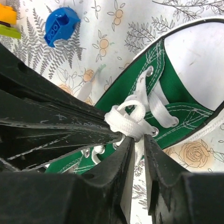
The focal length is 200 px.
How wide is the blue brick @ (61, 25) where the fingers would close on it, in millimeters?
48 mm
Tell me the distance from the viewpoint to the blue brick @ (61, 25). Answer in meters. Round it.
0.24 m
